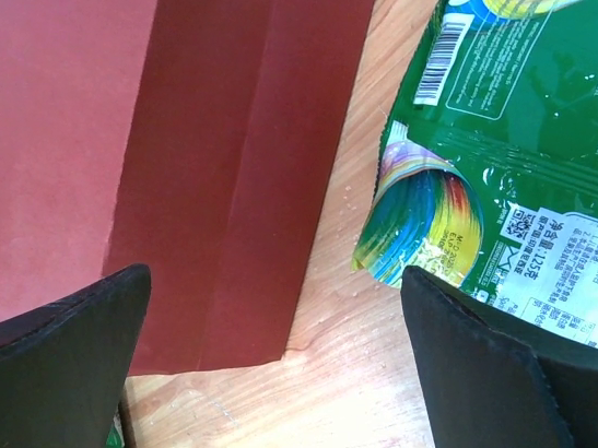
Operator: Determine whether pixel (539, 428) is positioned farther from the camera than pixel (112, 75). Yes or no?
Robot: no
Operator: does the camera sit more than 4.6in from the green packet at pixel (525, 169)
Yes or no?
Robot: yes
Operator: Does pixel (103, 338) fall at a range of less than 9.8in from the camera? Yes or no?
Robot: yes
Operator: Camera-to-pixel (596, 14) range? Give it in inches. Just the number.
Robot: 6
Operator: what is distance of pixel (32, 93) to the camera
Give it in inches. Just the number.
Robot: 7
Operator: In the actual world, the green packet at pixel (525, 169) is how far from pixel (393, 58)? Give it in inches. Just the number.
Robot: 4
